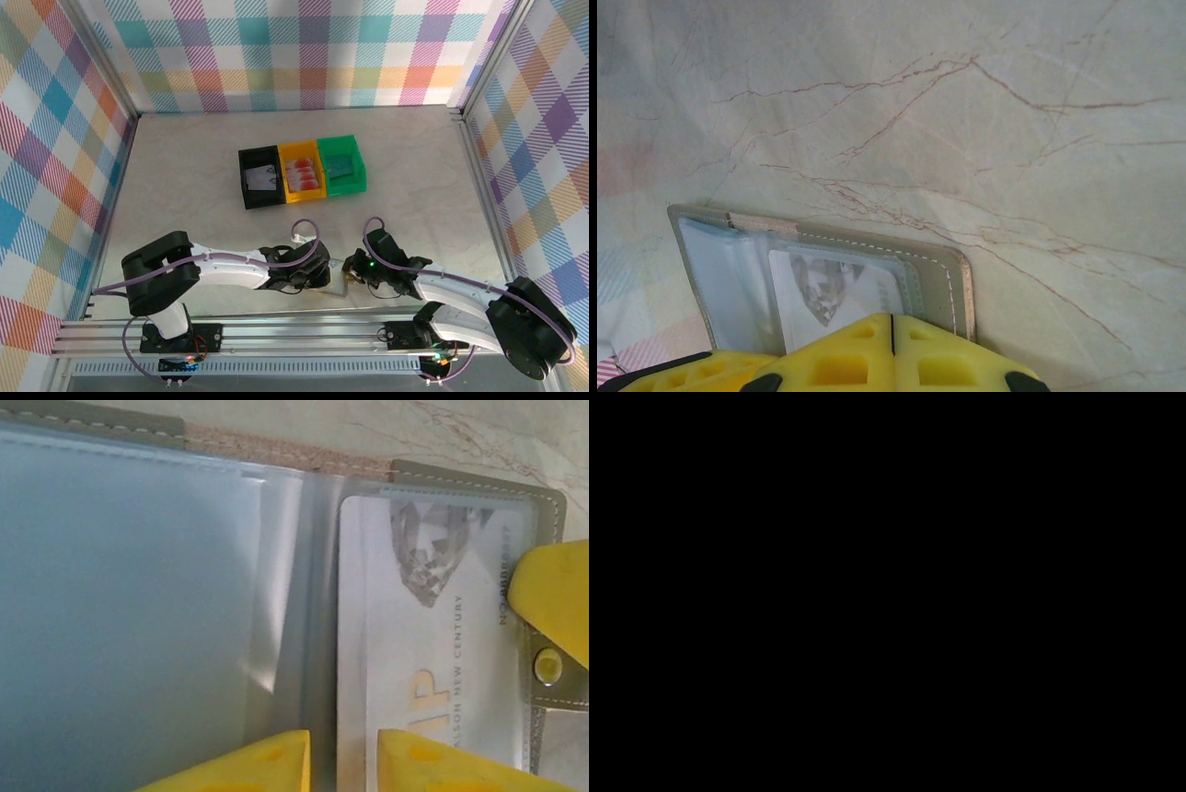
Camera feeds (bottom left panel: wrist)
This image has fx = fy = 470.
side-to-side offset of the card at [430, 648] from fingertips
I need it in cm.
2.0cm right.

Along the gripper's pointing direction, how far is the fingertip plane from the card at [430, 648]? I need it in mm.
19mm.

